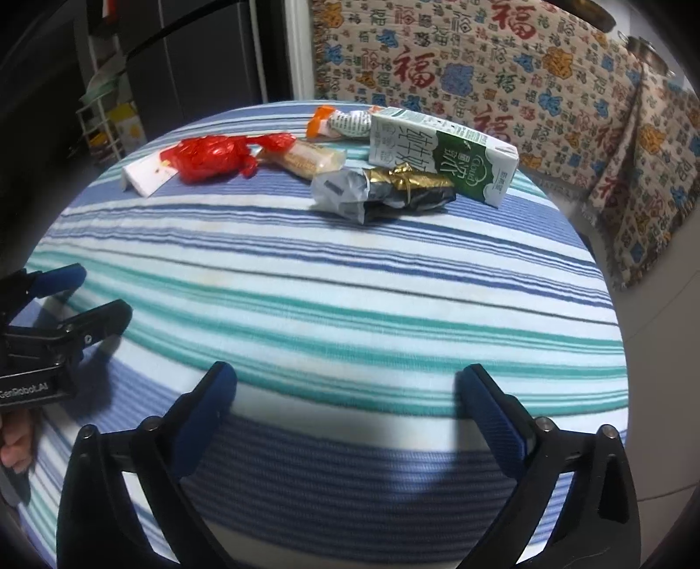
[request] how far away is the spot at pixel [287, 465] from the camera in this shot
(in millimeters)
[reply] About 87 millimeters.
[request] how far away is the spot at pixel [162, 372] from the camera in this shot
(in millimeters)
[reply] About 107 millimeters.
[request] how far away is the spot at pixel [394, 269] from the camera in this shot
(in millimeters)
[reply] About 145 millimeters.
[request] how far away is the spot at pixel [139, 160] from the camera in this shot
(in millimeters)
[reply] About 197 millimeters.
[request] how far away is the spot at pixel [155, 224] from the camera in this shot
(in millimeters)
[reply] About 175 millimeters.
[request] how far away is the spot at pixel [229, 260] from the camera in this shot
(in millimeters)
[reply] About 150 millimeters.
